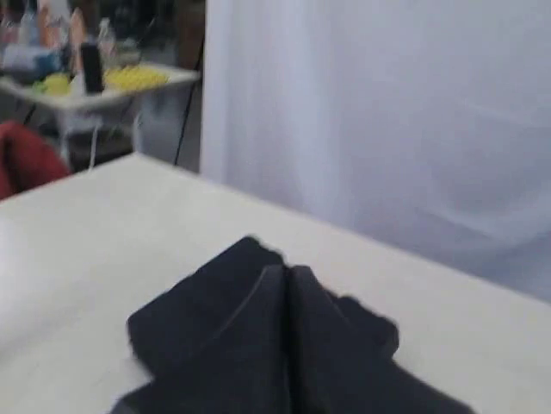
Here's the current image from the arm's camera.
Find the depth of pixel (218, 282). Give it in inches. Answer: 23.0
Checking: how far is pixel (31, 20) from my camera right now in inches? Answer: 89.7
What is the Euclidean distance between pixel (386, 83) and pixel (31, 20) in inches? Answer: 83.4
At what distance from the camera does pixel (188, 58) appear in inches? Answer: 143.1
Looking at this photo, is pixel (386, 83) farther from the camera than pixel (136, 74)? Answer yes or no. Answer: No.
